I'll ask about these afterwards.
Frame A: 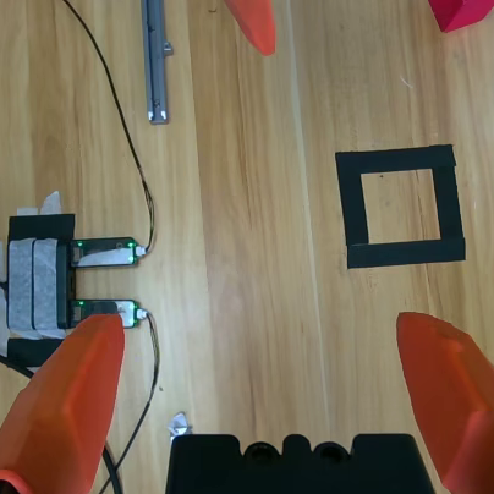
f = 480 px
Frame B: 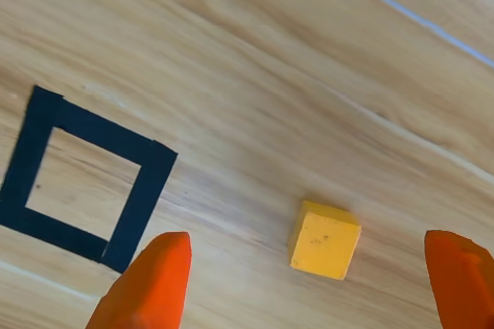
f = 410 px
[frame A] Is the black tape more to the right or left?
Right
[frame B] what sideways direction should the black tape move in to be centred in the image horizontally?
Right
